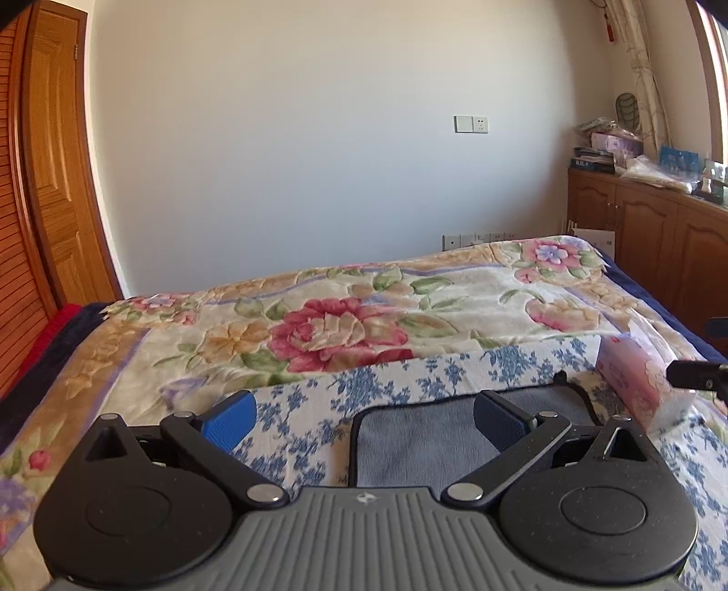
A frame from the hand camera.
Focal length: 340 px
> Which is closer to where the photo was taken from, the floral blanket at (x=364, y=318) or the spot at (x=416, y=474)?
The spot at (x=416, y=474), by the look of it.
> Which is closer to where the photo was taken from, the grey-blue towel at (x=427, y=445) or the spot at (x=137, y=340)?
The grey-blue towel at (x=427, y=445), by the look of it.
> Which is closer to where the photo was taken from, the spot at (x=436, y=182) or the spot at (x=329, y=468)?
The spot at (x=329, y=468), by the look of it.
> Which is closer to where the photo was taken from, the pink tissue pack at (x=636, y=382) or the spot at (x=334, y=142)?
The pink tissue pack at (x=636, y=382), by the look of it.
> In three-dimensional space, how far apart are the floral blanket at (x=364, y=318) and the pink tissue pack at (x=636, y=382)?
That's roughly 49.0 cm.
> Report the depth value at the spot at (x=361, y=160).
It's about 139.6 cm away.
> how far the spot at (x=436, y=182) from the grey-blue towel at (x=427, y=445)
Straight line: 138.1 cm.
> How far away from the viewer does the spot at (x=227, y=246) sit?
150.8 cm.
